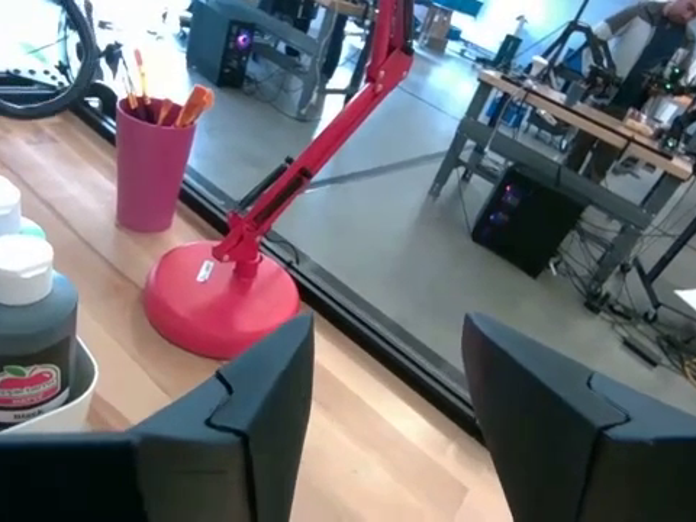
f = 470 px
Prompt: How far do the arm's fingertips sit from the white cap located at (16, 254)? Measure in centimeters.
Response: ~19.2 cm

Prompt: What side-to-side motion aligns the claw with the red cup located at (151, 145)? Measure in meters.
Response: left: 0.211 m

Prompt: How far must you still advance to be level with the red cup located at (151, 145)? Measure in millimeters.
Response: ~376 mm

